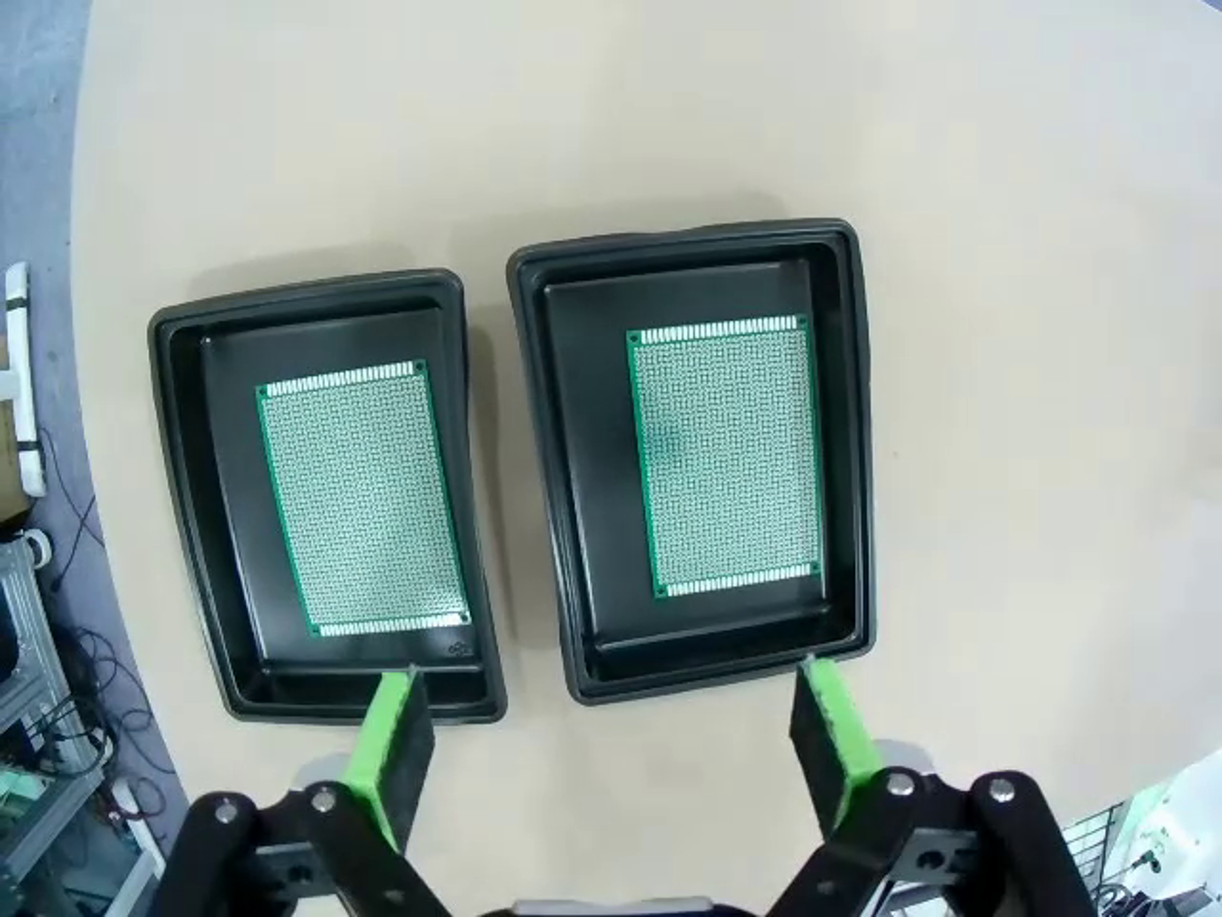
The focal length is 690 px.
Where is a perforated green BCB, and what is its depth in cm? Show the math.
Position in the image: (722, 390)
Edge pixels: (717, 323), (745, 585)
Apparent size = sqrt((745 - 717)^2 + (585 - 323)^2) = 263 px
Real size: about 11.8 cm
Depth = focal length * real size / apparent size = 690 * 11.8 / 263 = 31.0 cm
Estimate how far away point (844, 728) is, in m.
0.113
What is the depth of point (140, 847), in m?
1.361
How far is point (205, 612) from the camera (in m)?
0.263
